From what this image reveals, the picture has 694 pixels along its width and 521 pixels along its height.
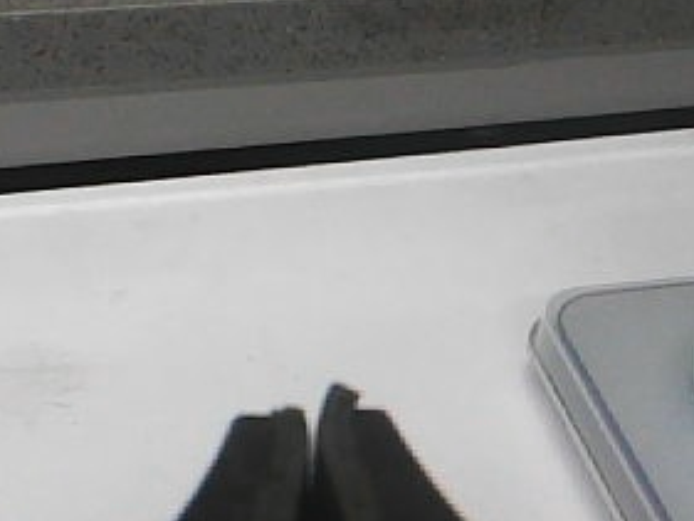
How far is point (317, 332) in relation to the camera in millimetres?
516

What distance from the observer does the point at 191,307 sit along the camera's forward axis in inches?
20.56

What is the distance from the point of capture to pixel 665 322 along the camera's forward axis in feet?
1.574

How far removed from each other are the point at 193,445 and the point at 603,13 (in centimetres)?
29.6

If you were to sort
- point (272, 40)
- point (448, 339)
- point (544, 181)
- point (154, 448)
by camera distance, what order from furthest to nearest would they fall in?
point (544, 181), point (272, 40), point (448, 339), point (154, 448)

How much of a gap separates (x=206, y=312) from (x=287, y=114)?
0.131 m

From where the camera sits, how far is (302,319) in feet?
1.708

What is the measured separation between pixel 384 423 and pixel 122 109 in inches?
18.98

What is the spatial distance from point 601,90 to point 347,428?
0.558m

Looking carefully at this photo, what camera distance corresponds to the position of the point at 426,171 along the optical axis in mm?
615

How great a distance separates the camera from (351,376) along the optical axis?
49.6 centimetres

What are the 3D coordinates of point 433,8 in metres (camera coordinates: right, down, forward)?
(0.041, -0.119, 0.567)

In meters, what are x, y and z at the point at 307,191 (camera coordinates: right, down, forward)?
(-0.020, -0.034, 0.596)

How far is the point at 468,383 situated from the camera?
1.626 feet

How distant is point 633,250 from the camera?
57.2 centimetres

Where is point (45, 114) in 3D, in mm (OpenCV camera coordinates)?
(-143, -69, 570)

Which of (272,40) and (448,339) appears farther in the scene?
(272,40)

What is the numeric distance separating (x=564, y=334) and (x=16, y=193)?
0.901 ft

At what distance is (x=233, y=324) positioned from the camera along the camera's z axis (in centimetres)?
51.5

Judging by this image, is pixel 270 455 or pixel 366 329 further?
pixel 366 329

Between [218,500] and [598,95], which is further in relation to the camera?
[598,95]

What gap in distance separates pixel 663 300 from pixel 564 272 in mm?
71

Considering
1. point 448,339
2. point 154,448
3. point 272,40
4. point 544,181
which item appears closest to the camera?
point 154,448
